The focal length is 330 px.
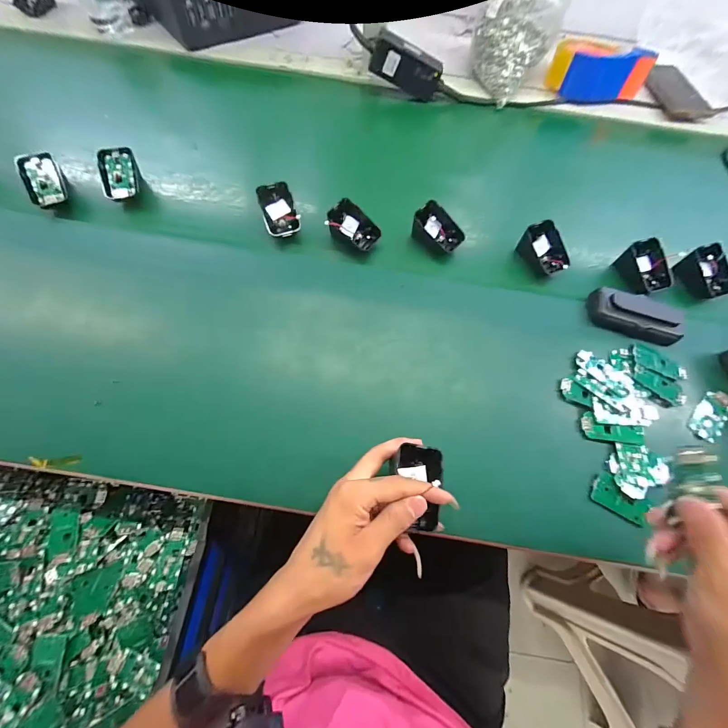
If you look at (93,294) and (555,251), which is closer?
(93,294)

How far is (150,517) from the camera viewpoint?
412 mm

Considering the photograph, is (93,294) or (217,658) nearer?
(217,658)

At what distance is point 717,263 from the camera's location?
1.436 feet

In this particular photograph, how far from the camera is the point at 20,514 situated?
396 mm

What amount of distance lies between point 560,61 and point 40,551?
1.045m

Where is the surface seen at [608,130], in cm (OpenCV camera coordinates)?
(47.9, -45.7, 65.4)

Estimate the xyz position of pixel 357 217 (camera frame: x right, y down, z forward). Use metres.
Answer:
(-0.009, -0.196, 0.444)

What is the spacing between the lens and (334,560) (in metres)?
0.234

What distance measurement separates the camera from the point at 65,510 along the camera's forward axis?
404mm

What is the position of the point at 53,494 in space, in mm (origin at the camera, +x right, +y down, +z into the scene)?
(-381, 160, 409)

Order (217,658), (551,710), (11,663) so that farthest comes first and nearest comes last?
(551,710) > (11,663) > (217,658)

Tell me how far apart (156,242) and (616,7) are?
3.181 ft

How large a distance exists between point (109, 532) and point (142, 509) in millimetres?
38

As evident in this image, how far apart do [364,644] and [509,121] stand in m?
0.886

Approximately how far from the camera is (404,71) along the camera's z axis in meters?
0.550

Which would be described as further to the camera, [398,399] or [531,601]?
[531,601]

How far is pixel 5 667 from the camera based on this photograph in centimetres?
35.3

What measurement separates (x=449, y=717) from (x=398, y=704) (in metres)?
0.061

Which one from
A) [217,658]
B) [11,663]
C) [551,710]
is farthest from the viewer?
[551,710]

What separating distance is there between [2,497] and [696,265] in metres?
0.924

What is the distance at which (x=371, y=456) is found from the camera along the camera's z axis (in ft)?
0.986

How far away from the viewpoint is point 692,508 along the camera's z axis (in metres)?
0.244
